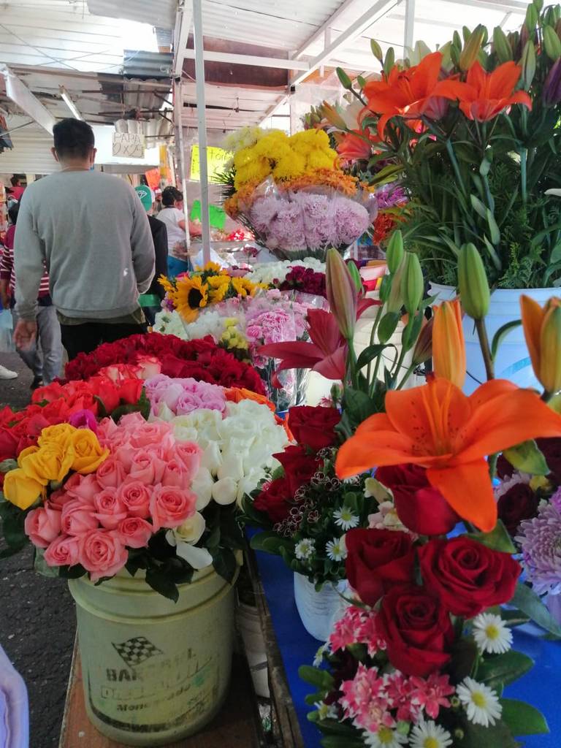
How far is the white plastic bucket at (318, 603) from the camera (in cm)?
67.0
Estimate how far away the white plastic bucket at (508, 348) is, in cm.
96.7
